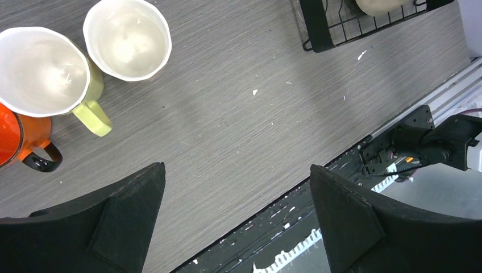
If the robot kept only the right half of the image, would the yellow mug still be visible? No.
If this photo were cropped to just its right half, would most of the yellow mug survive the crop? No.
